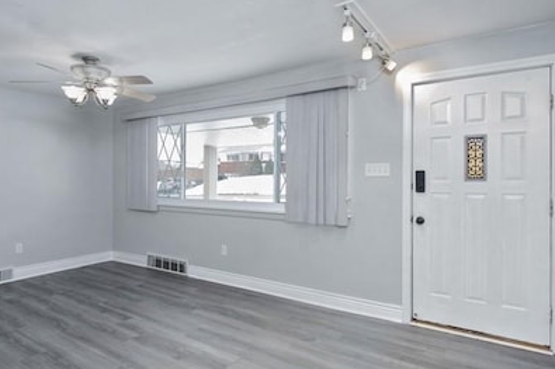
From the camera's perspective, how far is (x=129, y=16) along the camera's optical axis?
8.00ft

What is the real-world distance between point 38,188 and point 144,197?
1.37 m

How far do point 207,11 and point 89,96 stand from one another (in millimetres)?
1510

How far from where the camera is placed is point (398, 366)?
2575mm

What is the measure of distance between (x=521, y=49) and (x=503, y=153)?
2.63 ft

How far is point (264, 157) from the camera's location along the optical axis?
4324 millimetres

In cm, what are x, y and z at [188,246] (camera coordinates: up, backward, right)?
(-82, -467, -120)

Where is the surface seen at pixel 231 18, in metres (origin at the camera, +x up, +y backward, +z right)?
(1.21, -2.58, -0.36)

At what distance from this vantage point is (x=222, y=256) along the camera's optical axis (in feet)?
14.4

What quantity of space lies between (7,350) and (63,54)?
8.23 ft

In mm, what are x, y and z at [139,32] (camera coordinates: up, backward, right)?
(1206, -2734, -1107)

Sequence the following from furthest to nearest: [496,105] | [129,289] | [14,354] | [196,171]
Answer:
1. [196,171]
2. [129,289]
3. [496,105]
4. [14,354]

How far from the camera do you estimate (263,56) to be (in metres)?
3.44

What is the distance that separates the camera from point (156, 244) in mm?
4950

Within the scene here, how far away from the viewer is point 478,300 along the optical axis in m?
3.14

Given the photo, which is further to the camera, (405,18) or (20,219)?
(20,219)

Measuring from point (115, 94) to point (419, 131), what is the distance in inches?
108

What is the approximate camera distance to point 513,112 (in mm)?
3014

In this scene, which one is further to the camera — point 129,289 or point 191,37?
point 129,289

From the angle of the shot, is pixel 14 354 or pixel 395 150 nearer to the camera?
pixel 14 354

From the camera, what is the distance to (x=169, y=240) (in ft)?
15.9

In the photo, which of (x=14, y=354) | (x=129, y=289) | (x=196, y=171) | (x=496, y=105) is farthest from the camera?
(x=196, y=171)

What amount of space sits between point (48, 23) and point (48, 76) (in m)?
1.56
